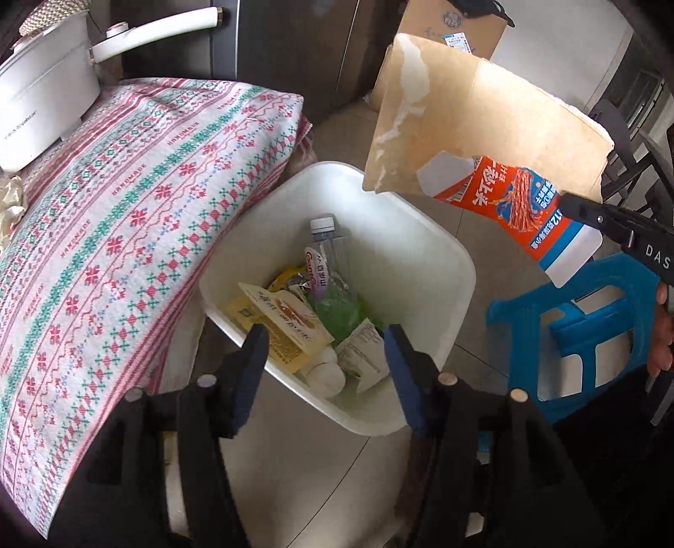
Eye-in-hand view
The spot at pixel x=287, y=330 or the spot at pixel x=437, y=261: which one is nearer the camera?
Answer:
The spot at pixel x=287, y=330
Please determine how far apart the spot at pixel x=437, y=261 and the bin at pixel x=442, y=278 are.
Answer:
21 millimetres
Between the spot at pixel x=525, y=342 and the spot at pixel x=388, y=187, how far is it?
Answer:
472 millimetres
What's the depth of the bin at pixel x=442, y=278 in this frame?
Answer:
282 millimetres
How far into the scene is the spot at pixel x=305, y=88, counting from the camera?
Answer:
532 millimetres
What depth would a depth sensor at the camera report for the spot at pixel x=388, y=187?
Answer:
165 millimetres
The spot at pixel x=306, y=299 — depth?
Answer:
347 millimetres
